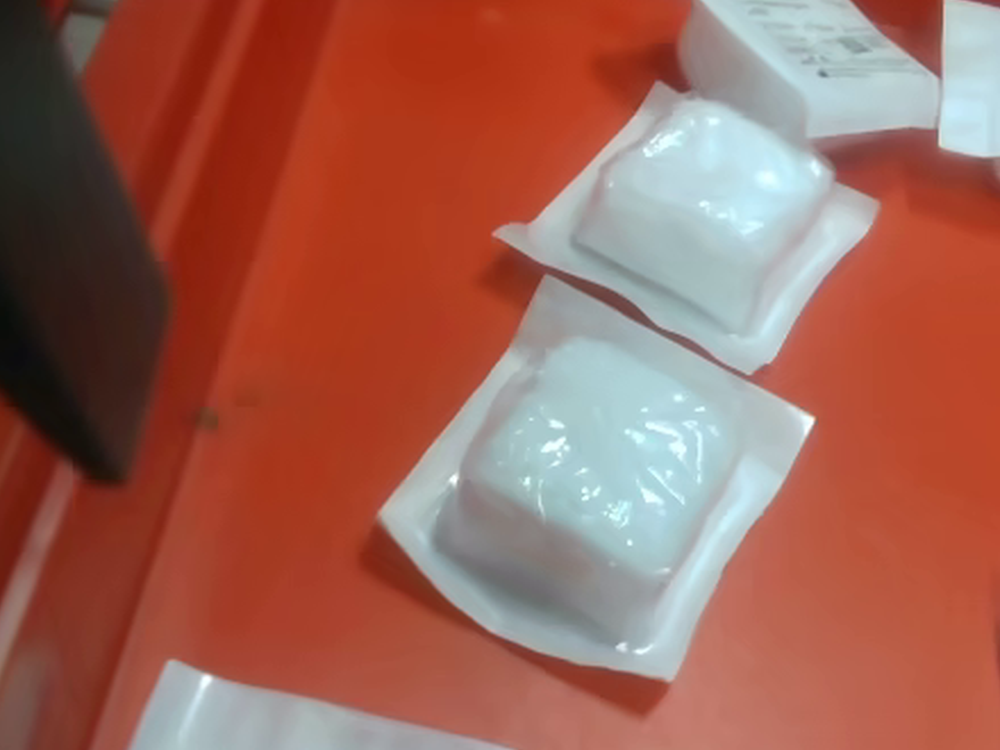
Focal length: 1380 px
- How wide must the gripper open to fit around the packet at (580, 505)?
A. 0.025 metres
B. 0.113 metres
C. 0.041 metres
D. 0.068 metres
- D. 0.068 metres
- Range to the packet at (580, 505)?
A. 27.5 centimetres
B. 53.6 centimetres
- A. 27.5 centimetres
